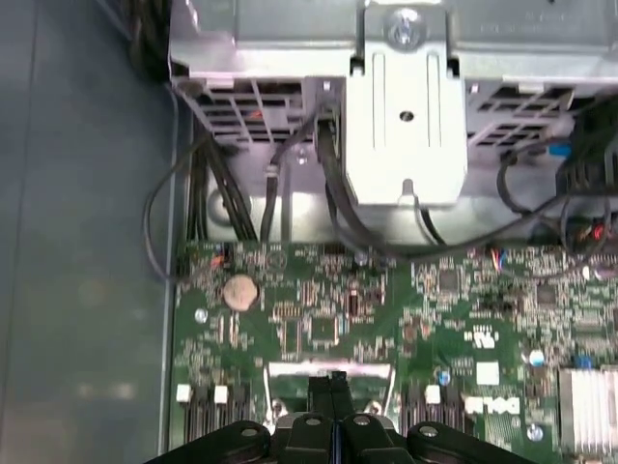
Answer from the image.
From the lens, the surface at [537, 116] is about 0.19 metres away.
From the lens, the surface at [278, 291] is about 0.23 metres away.
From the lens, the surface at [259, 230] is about 0.25 metres away.
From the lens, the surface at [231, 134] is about 0.23 metres away.
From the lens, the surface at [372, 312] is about 0.23 metres away.
